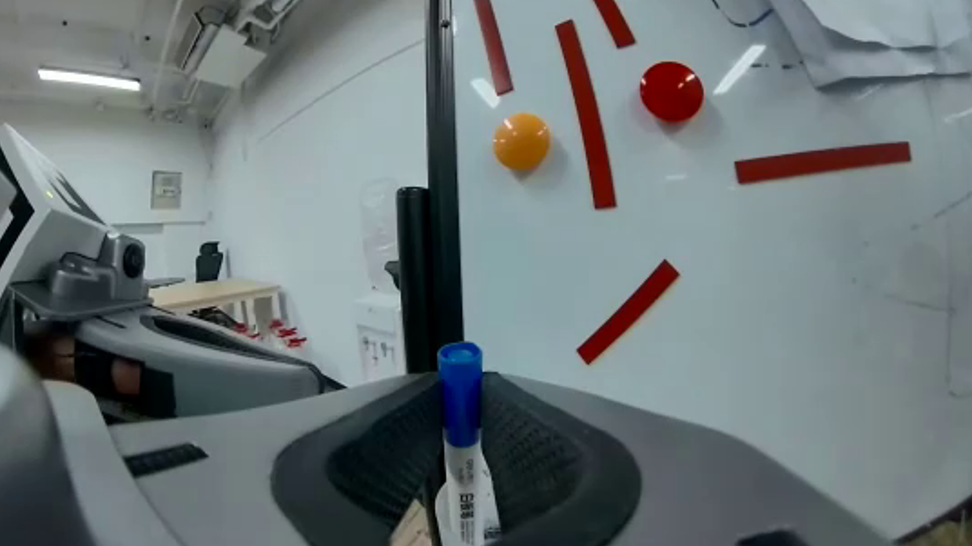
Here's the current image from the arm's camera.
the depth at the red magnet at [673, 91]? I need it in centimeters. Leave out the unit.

9.5

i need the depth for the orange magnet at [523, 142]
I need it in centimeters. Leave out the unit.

13.0

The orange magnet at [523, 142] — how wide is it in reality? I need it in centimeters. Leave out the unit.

2.9

